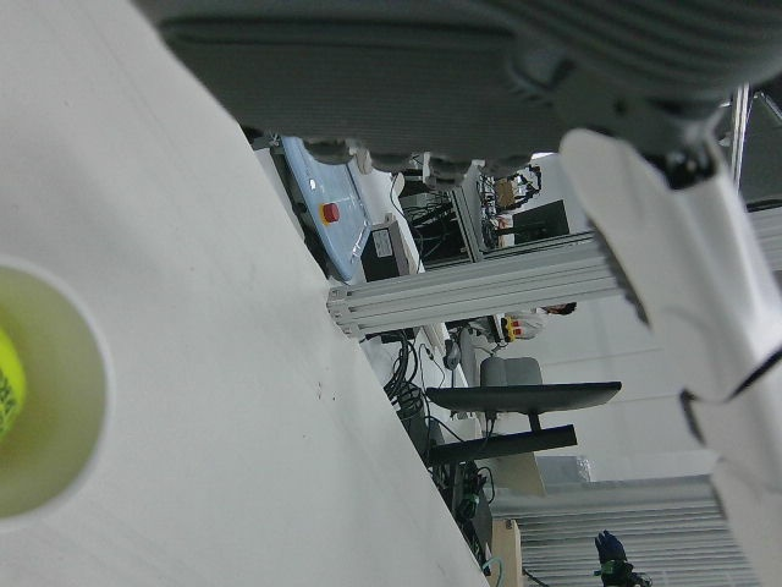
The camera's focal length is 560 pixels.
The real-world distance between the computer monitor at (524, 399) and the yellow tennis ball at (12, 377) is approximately 92.7 cm.
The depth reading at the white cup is 23.6 cm.
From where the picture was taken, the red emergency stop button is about 87.7 cm away.
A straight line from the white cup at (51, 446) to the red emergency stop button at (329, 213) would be 66.8 cm long.
